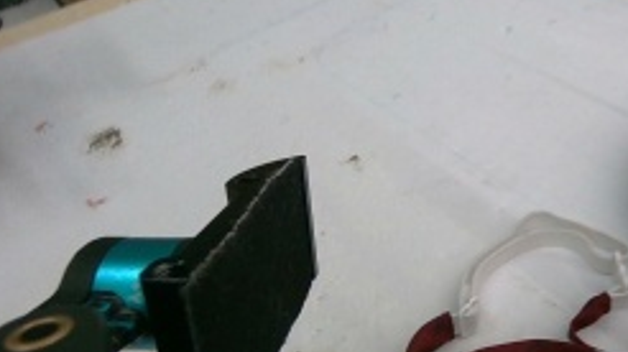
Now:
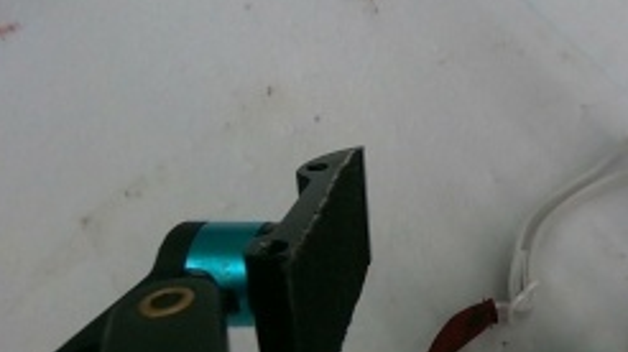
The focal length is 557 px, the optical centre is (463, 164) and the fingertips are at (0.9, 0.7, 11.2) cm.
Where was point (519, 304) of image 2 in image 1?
[466, 311]
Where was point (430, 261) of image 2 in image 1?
[406, 306]
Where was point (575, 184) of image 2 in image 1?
[498, 244]
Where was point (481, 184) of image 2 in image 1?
[437, 259]
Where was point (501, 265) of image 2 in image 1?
[454, 296]
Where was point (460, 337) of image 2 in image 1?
[429, 341]
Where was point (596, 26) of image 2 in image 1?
[504, 164]
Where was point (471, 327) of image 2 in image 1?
[435, 333]
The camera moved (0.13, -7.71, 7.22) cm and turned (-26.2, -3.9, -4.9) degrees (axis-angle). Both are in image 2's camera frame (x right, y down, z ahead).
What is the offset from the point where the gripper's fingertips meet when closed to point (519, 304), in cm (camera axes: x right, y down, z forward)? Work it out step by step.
In image 1: (466, 311)
Lens distortion: small
With the camera's turn undone = (466, 311) rotated by (26.2, 3.9, 4.9) degrees = (503, 53)
Parallax in y = 53 - 304 = -251 px
Pixels from centre = 53 - 164 = -111 px
Depth = (focal length * move down - pixels from centre * move ahead) / parallax = (557 * (-7.71) - (-111) * 7.22) / (-251) = (-4294.47 - (-801.42)) / (-251) = -3493.05 / (-251) = 13.9 cm
Right of the camera = (x - centre x) * depth / focal length = (519 - 463) * 13.9 / 557 = 1.4 cm
Down from the camera = (y - centre y) * depth / focal length = (304 - 164) * 13.9 / 557 = 3.5 cm
Offset = (right, down, depth) - fingertips = (1.4, 3.5, 13.9) - (0.9, 0.7, 11.2) = (0.5, 2.8, 2.7) cm
Would the fingertips close on that exact spot? no
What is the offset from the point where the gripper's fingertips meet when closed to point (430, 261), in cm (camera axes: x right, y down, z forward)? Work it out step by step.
In image 1: (406, 306)
Lens distortion: small
With the camera's turn undone = (406, 306) rotated by (26.2, 3.9, 4.9) degrees = (444, 43)
Parallax in y = 43 - 261 = -218 px
Pixels from centre = 43 - 164 = -121 px
Depth = (focal length * move down - pixels from centre * move ahead) / parallax = (557 * (-7.71) - (-121) * 7.22) / (-218) = (-4294.47 - (-873.62)) / (-218) = -3420.85 / (-218) = 15.7 cm
Right of the camera = (x - centre x) * depth / focal length = (430 - 463) * 15.7 / 557 = -0.9 cm
Down from the camera = (y - centre y) * depth / focal length = (261 - 164) * 15.7 / 557 = 2.7 cm
Offset = (right, down, depth) - fingertips = (-0.9, 2.7, 15.7) - (0.9, 0.7, 11.2) = (-1.8, 2.0, 4.5) cm
Would the fingertips close on that exact spot? no
